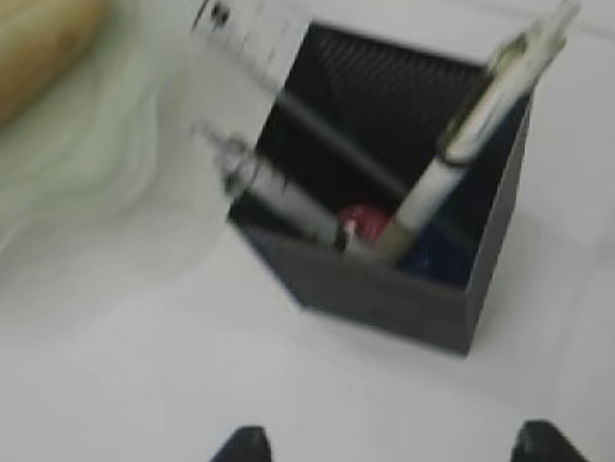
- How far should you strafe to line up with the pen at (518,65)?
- right 4 centimeters
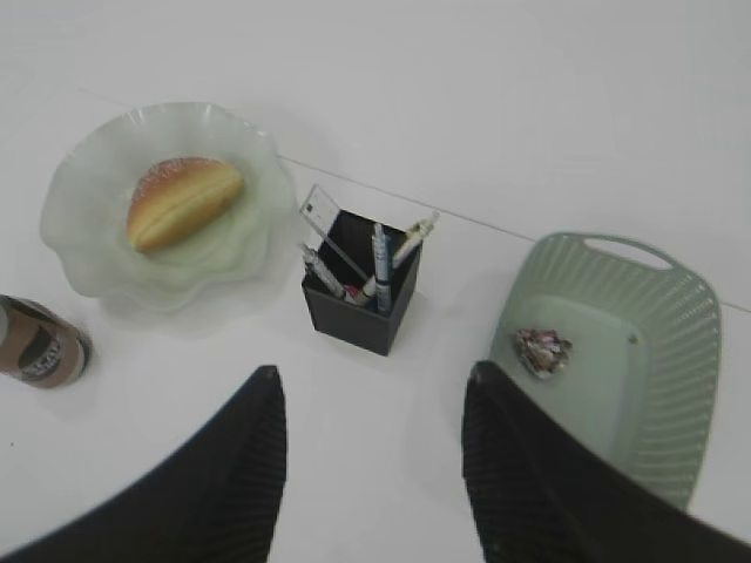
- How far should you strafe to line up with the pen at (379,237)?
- right 1 centimeter
